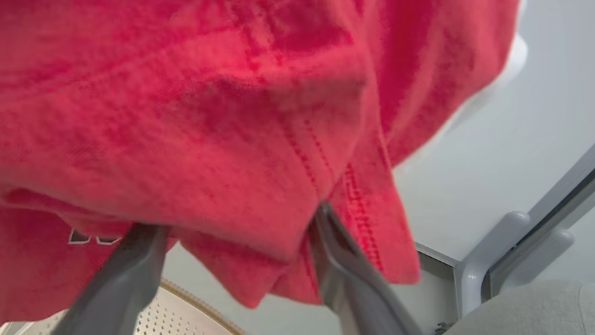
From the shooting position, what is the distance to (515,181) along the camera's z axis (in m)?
0.656

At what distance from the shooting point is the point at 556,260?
2.327 feet

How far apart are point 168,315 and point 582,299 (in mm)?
491

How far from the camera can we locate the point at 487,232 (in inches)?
28.39

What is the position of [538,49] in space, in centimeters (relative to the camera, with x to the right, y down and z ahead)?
(34.9, -17.2, 55.1)

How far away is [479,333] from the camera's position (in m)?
0.441

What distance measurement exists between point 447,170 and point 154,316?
0.572 m

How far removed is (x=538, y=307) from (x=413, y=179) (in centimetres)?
34.4

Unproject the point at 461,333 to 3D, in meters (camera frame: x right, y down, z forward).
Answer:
(0.221, 0.226, 0.479)

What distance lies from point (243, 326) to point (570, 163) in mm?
613

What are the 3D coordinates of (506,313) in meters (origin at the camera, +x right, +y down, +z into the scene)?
(0.246, 0.174, 0.425)

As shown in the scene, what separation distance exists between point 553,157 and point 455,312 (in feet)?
1.210

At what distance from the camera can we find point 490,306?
1.541ft

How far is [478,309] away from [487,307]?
23 millimetres

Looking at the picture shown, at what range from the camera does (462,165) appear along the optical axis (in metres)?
0.669

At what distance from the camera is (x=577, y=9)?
51.6 centimetres

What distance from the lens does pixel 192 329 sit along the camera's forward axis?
441 millimetres

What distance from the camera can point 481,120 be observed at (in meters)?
0.624
